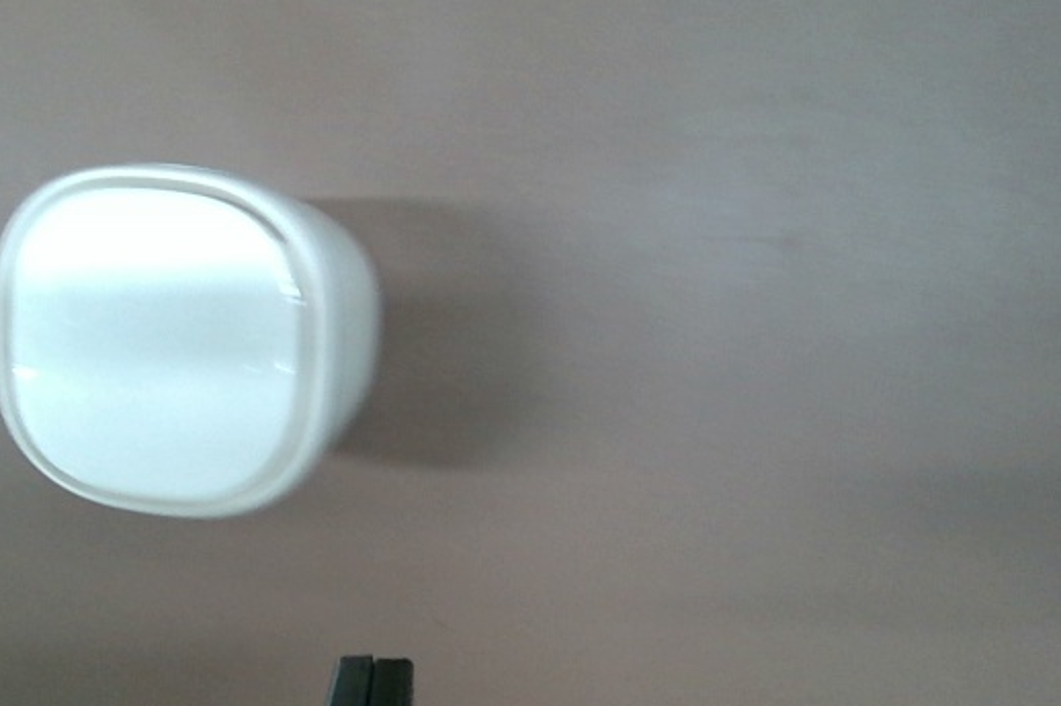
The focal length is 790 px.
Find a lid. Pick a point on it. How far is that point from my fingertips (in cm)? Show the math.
Where the fingertips would meet: at (381, 681), depth ≈ 15.5 cm
Lid: at (150, 328), depth ≈ 27.8 cm
Forward = object depth - fingertip depth = 27.8 - 15.5 = 12.3 cm
Right of the fingertips ≈ -8.9 cm
Down from the fingertips ≈ -8.2 cm
Total distance = sqrt(forward^2 + right^2 + down^2) = sqrt(12.3^2 + (-8.9)^2 + (-8.2)^2) = 17.3 cm
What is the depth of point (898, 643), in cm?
40.8
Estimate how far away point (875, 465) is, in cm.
39.4
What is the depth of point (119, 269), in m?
0.276
